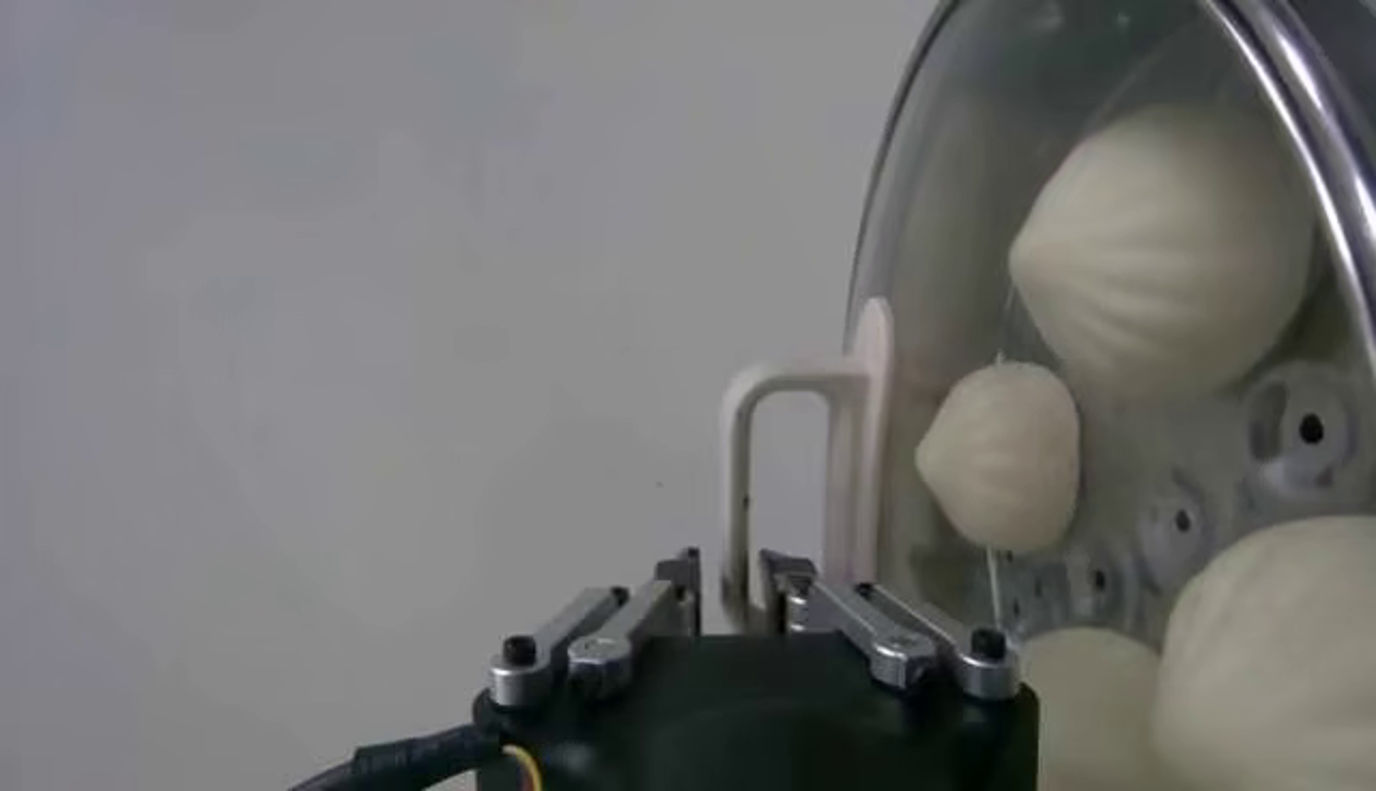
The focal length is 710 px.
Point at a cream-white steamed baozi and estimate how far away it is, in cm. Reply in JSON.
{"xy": [1000, 443], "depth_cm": 26.2}
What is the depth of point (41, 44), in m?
0.467
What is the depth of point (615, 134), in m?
0.490
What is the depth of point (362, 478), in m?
0.526
